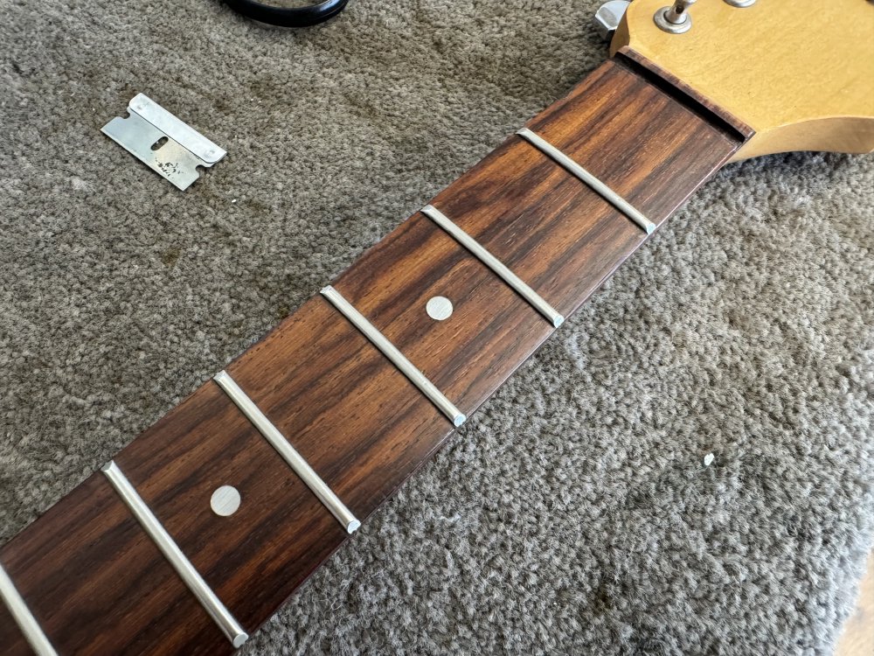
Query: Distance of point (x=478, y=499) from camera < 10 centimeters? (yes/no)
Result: No.
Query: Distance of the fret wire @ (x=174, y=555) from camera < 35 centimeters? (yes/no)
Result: Yes.
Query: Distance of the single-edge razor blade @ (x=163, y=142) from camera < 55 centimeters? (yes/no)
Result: Yes.
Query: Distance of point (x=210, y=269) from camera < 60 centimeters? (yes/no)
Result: Yes.
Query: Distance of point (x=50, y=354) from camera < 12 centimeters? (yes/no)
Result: No.
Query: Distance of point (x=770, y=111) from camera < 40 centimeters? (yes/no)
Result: Yes.
